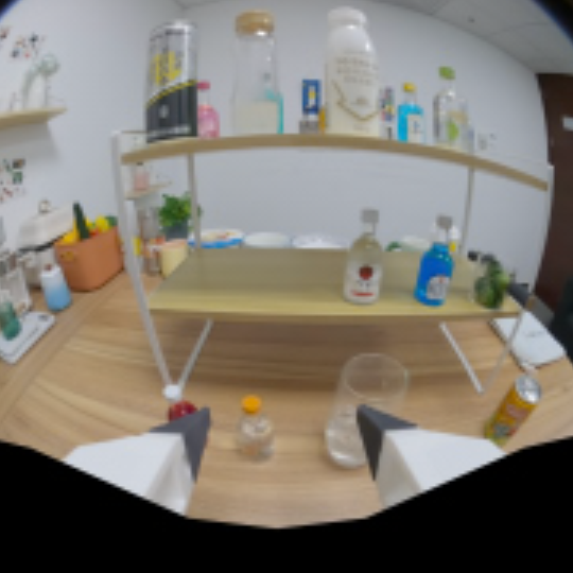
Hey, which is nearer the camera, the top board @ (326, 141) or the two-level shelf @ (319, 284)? top board
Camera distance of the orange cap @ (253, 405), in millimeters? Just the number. 245
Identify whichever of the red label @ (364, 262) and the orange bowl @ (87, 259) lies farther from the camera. orange bowl
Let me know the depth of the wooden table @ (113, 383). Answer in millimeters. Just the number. 367
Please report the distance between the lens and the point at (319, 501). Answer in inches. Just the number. 9.0
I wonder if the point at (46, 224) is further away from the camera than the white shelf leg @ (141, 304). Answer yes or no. Yes.
